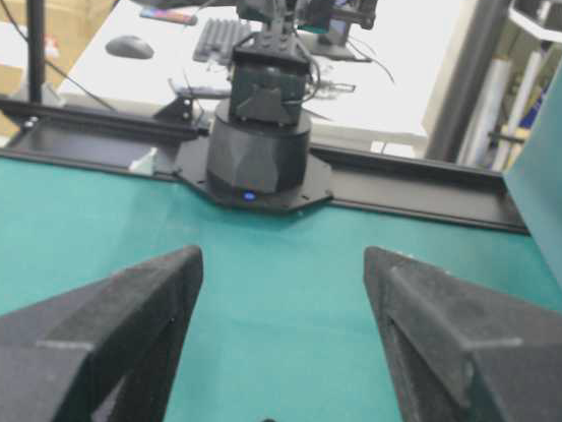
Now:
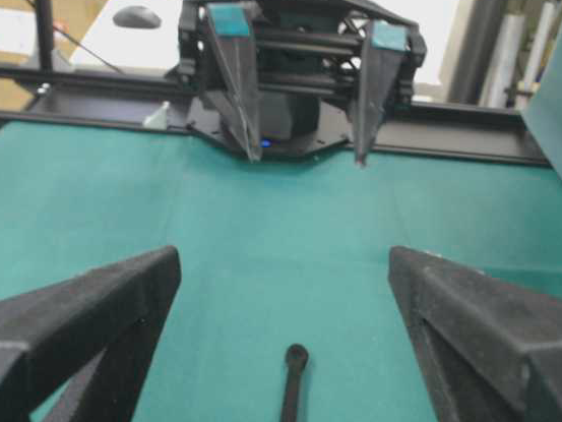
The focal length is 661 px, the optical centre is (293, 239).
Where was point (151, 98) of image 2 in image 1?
[140, 138]
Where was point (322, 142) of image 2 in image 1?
[307, 198]
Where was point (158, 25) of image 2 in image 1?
[150, 56]
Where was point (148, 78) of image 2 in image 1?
[138, 118]
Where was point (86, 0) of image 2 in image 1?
[80, 18]
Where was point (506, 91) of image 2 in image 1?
[490, 133]
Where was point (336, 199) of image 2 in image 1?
[317, 259]
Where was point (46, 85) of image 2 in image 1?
[33, 119]
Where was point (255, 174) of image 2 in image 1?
[238, 228]
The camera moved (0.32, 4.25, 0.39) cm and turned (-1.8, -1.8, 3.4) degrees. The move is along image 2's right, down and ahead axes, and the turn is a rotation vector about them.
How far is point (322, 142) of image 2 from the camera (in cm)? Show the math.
In image 1: (307, 198)
Lens distortion: small
Without the rotation = (307, 198) rotated by (1.8, 1.8, -3.4) degrees = (325, 176)
Shift in y = 176 − 142 = 34 px
Pixels from centre = 176 − 239 = -63 px
Depth = (focal length × move down − pixels from centre × move ahead) / shift = (661 × 4.25 − (-63) × 0.39) / 34 = (2809.25 − (-24.57)) / 34 = 2833.82 / 34 = 83.3 cm
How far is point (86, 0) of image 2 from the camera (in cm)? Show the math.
In image 1: (80, 18)
Lens distortion: small
Without the rotation = (80, 18) rotated by (1.8, 1.8, -3.4) degrees = (87, 9)
Shift in y = 9 − 0 = 9 px, too small to triangulate
Depth by eye ≈ 268.2 cm
